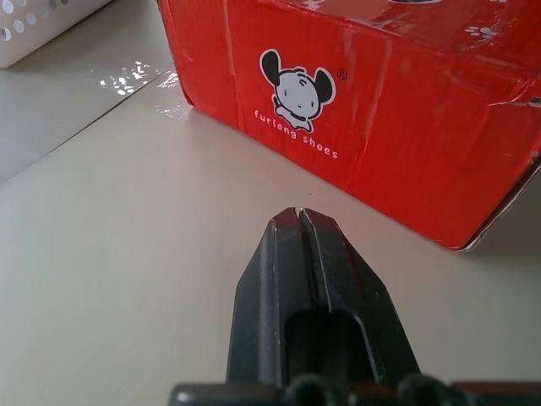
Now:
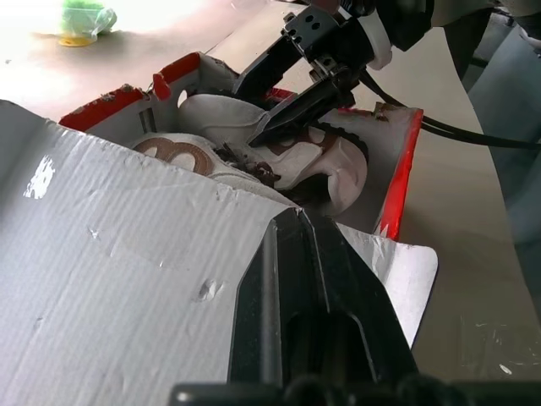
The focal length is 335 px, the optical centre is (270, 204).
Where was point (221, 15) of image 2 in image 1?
out of view
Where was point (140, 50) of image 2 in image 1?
out of view
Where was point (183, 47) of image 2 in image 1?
out of view
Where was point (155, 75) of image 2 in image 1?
out of view
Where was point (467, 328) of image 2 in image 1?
out of view
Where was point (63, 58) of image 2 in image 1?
out of view
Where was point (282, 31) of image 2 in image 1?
out of view
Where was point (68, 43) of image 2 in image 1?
out of view
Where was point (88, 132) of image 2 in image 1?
out of view
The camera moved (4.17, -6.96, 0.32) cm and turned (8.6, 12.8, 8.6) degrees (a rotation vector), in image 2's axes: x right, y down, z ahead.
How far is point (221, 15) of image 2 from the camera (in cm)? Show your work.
Match in image 1: out of view, so can't triangulate
Depth ≈ 61.4 cm
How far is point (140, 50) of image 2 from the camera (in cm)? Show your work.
Match in image 1: out of view, so can't triangulate
Depth ≈ 46.8 cm
